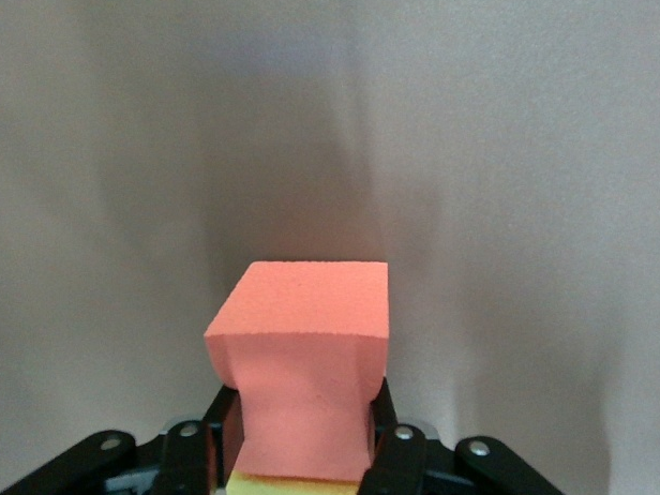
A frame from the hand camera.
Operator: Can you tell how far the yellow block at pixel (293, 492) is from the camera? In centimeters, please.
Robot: Approximately 14.5 cm
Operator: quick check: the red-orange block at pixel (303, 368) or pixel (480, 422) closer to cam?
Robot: The red-orange block at pixel (303, 368)
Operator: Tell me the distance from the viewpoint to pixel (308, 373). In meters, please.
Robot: Approximately 0.129 m
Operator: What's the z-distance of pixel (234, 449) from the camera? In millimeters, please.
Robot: Approximately 137 mm
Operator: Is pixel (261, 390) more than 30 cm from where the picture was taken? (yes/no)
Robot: No
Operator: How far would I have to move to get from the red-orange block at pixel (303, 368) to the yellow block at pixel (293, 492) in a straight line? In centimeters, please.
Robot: Approximately 5.2 cm
